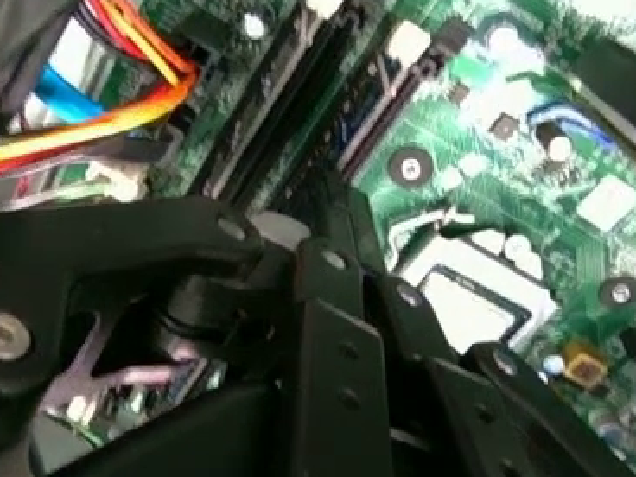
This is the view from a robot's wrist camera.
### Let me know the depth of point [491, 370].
roughly 121 mm

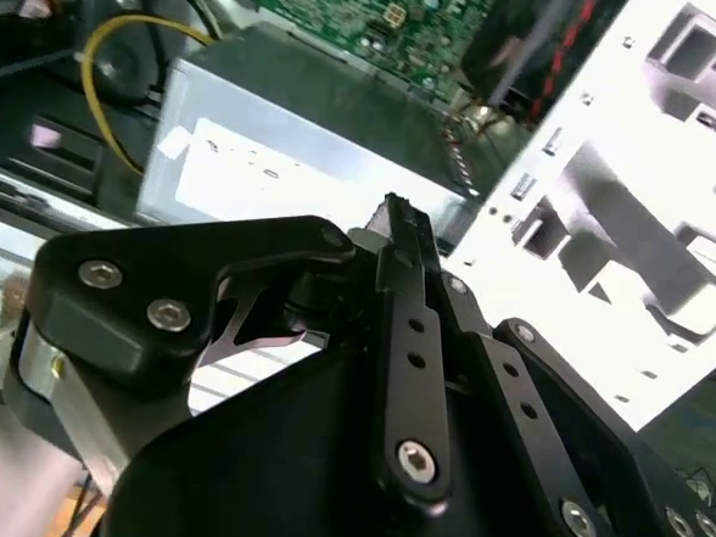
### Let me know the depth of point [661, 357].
roughly 465 mm

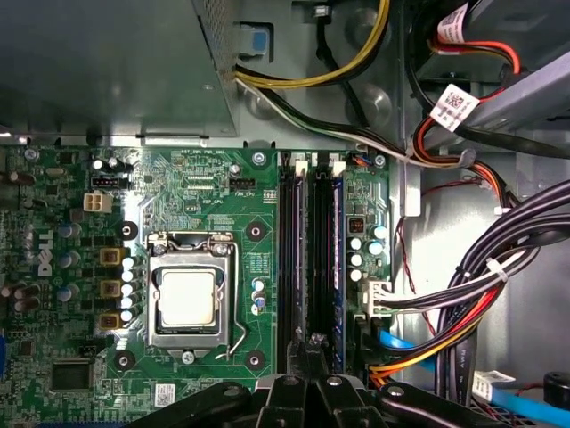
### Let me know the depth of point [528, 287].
roughly 236 mm

